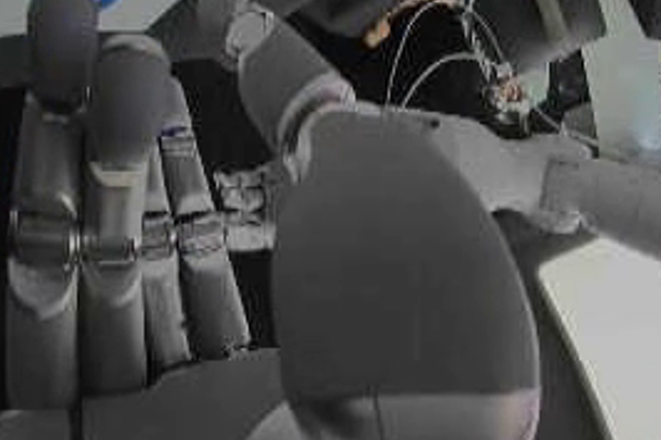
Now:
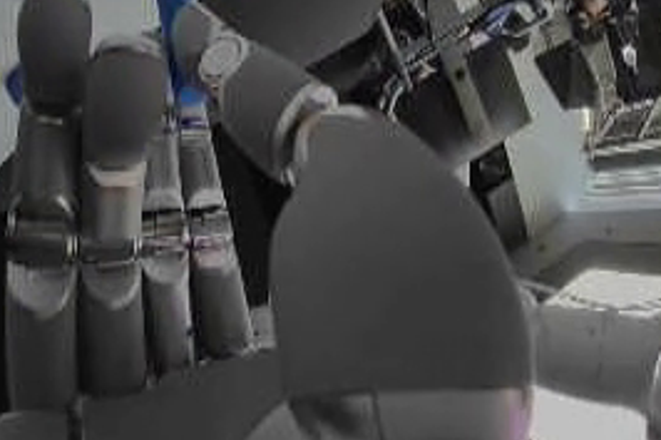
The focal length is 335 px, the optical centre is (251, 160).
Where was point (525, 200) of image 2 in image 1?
[600, 125]
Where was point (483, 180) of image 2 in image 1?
[560, 98]
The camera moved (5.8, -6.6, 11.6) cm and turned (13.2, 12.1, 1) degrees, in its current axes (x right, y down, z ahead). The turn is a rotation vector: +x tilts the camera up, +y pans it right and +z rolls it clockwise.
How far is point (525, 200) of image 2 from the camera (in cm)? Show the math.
Same point in image 1: (600, 125)
Lens distortion: too large to triangulate
Estimated depth ≈ 301.7 cm
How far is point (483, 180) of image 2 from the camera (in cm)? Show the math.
Same point in image 1: (560, 98)
Lens distortion: too large to triangulate
Estimated depth ≈ 333.0 cm
